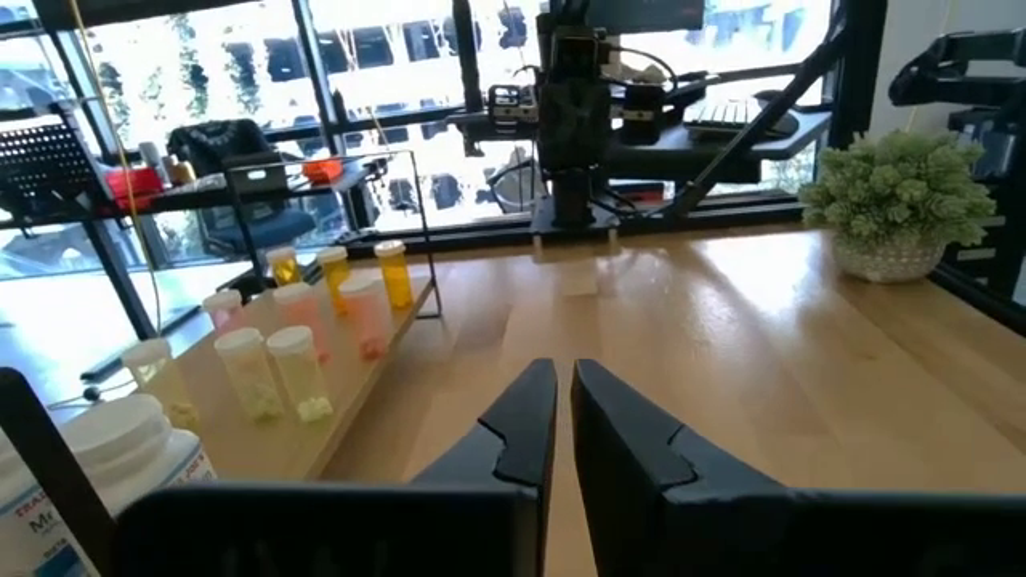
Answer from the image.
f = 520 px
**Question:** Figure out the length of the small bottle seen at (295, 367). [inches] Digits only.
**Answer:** 2.6

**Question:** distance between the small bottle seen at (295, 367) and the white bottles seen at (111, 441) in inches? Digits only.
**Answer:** 5.2

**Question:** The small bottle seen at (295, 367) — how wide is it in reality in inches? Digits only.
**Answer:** 1.1

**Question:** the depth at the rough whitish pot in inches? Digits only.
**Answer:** 19.7

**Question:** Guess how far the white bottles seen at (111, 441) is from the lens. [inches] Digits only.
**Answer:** 8.2

